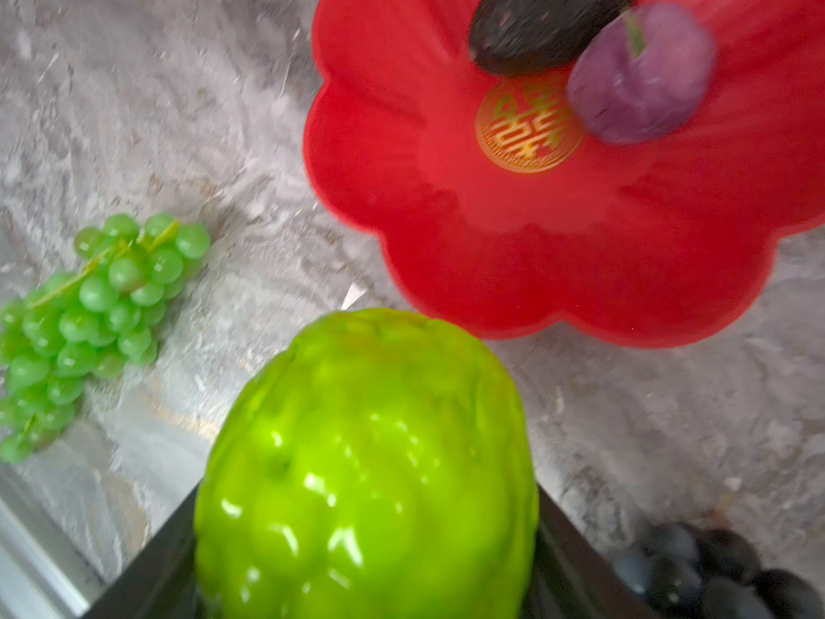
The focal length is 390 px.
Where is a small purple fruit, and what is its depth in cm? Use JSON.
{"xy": [639, 82], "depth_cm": 17.6}
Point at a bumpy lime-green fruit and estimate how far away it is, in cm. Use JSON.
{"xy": [366, 504], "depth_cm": 5.7}
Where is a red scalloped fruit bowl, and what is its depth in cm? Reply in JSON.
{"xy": [623, 242], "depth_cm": 20.0}
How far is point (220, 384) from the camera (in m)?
0.251
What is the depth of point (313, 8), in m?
0.285
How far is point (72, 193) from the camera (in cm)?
30.4
